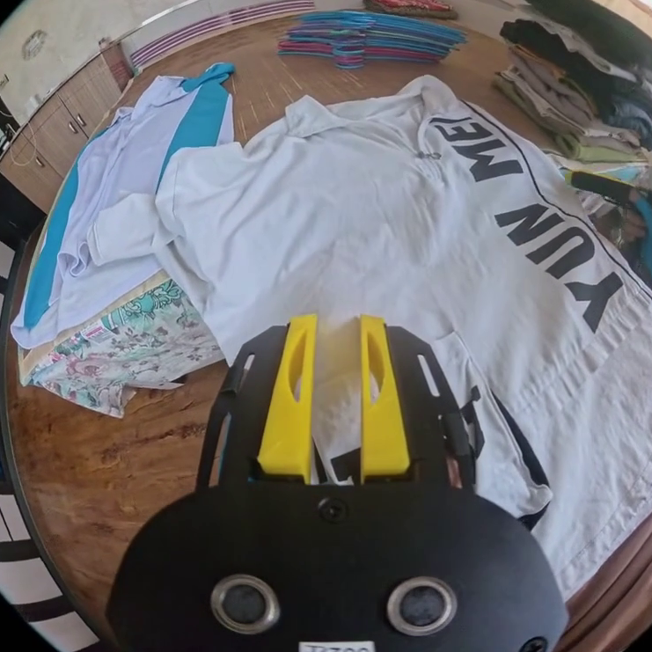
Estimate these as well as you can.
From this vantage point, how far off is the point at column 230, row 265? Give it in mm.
221
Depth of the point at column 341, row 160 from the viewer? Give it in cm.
24.0
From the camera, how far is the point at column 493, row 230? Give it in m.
0.192
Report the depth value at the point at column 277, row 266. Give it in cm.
21.5
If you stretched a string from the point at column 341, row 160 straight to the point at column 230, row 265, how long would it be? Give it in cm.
16.8
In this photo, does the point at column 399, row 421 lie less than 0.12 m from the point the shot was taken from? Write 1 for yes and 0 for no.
1
